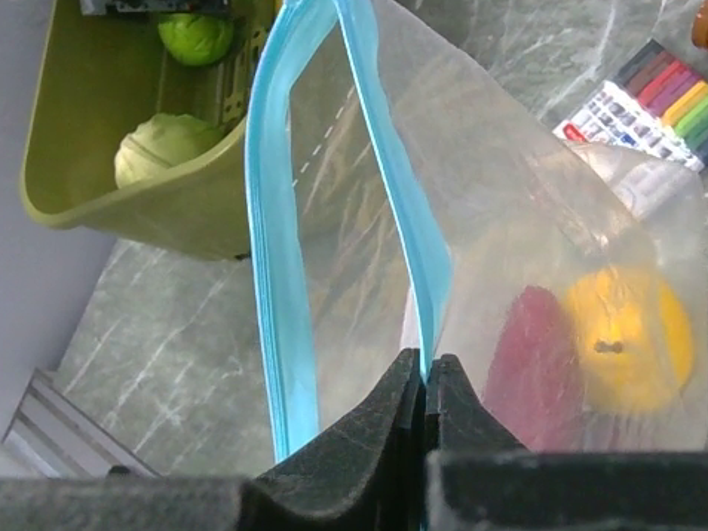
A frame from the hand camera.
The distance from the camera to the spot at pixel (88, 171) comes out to 0.592 metres.
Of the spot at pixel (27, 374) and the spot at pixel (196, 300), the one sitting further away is the spot at pixel (27, 374).
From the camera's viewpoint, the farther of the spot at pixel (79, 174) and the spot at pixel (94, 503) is the spot at pixel (79, 174).
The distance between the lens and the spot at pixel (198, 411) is 0.603 metres.
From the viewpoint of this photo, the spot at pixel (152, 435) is 0.631 metres away.
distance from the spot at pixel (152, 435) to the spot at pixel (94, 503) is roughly 0.636 metres
